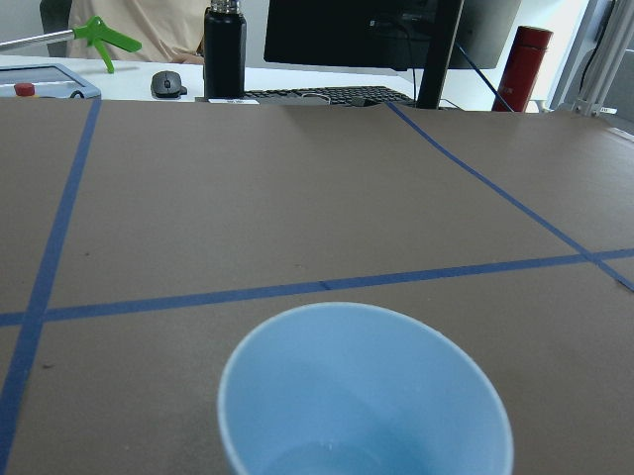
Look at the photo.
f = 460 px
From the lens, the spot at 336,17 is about 722 millimeters away.
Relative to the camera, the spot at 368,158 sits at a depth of 510 millimeters.
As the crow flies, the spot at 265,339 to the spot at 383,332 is 41 millimeters.
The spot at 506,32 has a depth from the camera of 906 millimeters.
